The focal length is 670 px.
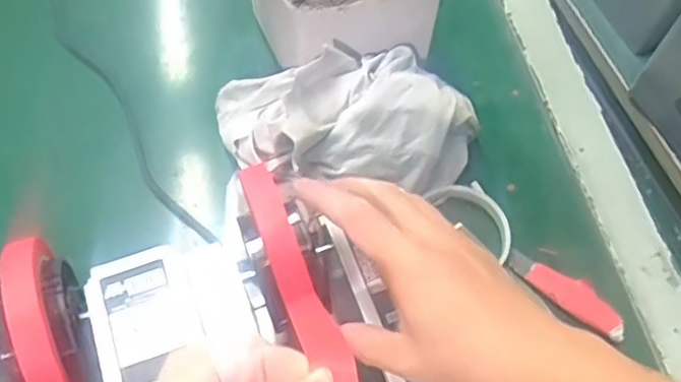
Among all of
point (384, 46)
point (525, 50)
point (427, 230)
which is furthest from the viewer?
point (525, 50)

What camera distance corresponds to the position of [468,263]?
0.293m

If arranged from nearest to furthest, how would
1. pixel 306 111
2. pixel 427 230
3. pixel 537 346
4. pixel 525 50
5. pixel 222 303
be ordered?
pixel 537 346, pixel 427 230, pixel 222 303, pixel 306 111, pixel 525 50

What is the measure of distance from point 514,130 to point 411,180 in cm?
13.2

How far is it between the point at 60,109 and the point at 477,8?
0.400 metres

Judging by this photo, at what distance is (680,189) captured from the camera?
0.598 meters

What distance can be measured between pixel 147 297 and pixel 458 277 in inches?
6.83

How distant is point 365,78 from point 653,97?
0.910ft

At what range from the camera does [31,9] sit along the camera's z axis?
0.630 metres

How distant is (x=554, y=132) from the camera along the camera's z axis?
0.589 m

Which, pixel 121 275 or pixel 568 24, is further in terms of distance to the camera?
pixel 568 24

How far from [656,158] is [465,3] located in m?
0.233

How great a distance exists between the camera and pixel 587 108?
59.8cm

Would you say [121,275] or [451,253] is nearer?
[451,253]

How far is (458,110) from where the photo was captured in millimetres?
533

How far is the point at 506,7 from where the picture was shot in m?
0.657

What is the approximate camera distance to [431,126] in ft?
1.676

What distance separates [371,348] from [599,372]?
0.325 feet

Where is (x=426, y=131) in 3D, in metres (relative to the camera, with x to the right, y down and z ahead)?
(0.066, -0.045, 0.510)

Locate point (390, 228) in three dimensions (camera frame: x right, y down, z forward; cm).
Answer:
(2.3, 1.7, 30.3)

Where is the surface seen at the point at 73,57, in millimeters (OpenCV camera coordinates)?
(-239, -120, 597)

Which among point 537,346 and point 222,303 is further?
point 222,303

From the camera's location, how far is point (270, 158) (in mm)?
508
